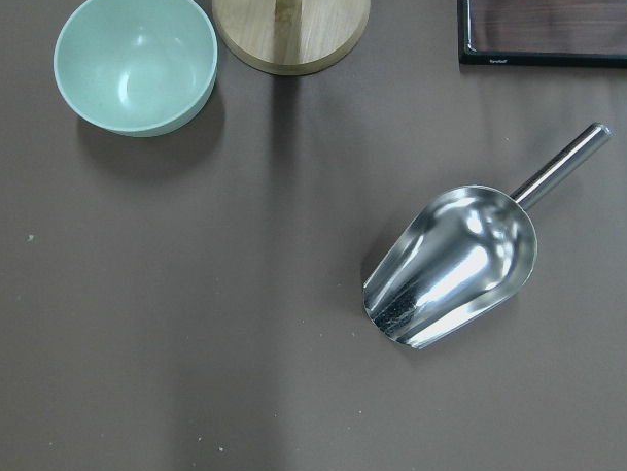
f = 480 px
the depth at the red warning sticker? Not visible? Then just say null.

null

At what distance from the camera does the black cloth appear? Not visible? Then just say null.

null

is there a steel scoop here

yes

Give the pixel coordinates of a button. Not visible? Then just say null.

null

